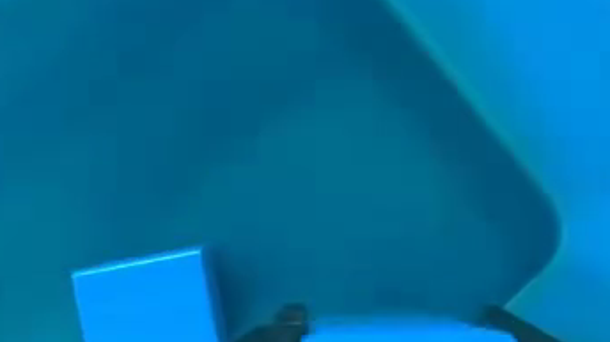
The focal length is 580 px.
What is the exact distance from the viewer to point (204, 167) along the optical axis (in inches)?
6.94

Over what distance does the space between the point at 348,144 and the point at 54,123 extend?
0.087 m

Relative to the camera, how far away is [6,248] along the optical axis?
0.173 meters

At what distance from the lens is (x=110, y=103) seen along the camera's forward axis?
17.6 cm

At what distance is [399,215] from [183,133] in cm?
7.0

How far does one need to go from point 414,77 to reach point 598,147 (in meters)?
0.059

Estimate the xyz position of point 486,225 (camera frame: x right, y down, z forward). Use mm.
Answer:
(58, 17, 178)

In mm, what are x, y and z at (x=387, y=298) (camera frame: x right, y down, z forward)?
(26, 40, 175)

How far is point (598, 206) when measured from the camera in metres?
0.162

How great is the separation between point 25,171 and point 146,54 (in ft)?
0.161

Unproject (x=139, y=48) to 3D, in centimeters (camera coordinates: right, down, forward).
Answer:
(-4.8, -3.5, 17.8)

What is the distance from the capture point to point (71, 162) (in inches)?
6.88

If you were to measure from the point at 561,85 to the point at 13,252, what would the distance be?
0.160 metres

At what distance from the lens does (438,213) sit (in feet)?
0.582

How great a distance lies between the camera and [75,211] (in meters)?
0.174

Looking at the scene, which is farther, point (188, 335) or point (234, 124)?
point (234, 124)

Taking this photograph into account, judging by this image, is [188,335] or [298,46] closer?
[188,335]

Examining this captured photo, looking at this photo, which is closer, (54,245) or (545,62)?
(545,62)

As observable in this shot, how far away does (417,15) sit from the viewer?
0.176 m

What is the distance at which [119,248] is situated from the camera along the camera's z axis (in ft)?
0.570
